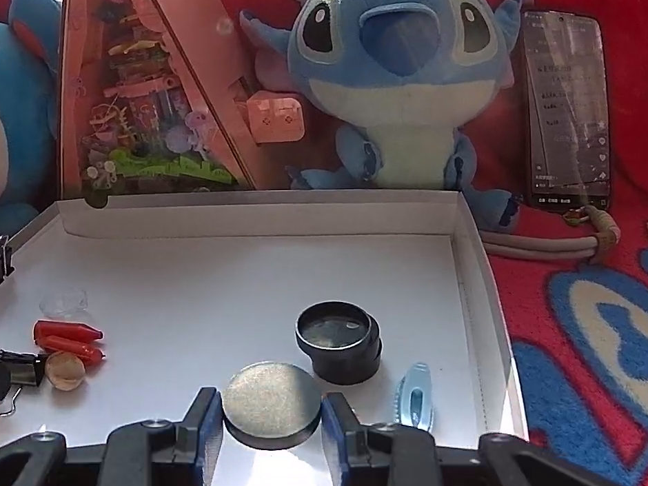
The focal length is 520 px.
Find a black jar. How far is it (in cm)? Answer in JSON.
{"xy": [338, 339], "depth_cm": 22.6}
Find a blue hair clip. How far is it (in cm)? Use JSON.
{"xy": [416, 396], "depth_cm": 20.9}
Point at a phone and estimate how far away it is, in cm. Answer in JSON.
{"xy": [562, 108], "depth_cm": 33.9}
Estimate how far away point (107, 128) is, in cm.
37.0
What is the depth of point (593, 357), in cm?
21.8
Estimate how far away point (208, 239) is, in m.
0.356
